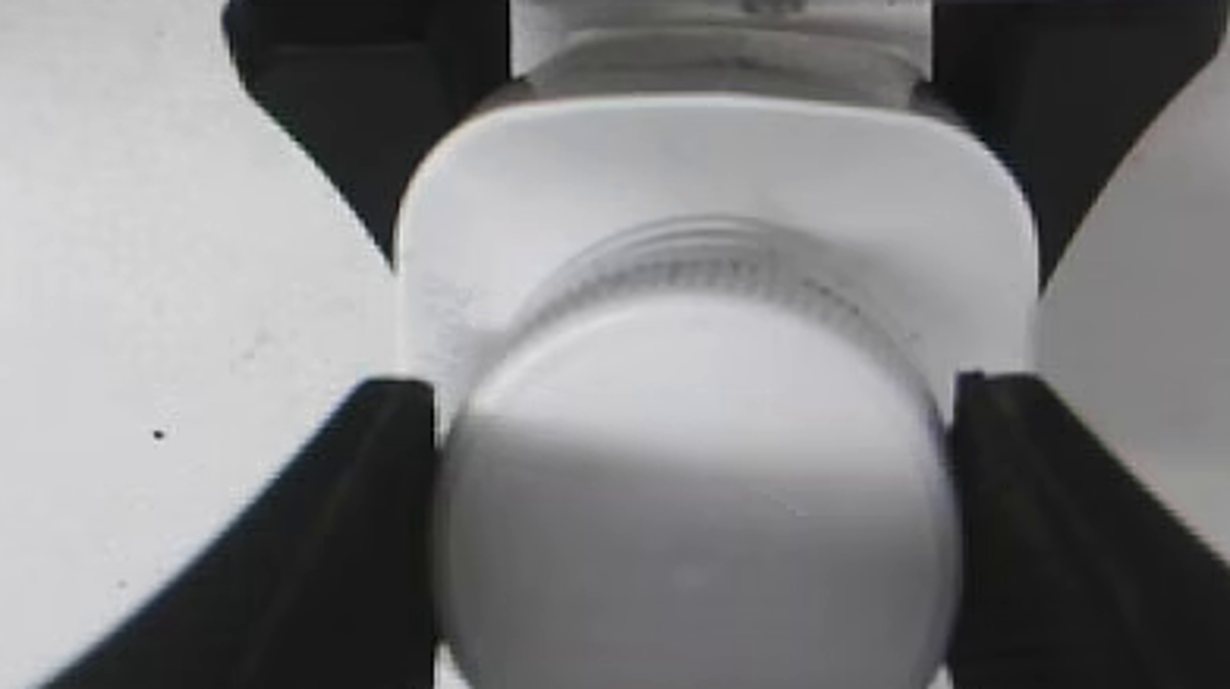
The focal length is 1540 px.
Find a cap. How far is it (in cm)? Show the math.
Location: (696, 583)
Opposite edges: (438, 519), (957, 519)
Span in the image = 957 − 438 = 519 px
Real span ≈ 3.5 cm
Depth = focal length × real span ÷ span in the image = 1540 × 3.5 ÷ 519 = 10.4 cm
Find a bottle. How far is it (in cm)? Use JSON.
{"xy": [709, 187], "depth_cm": 12.7}
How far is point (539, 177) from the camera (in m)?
0.127
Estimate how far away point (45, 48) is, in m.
0.229
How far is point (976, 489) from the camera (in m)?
0.109
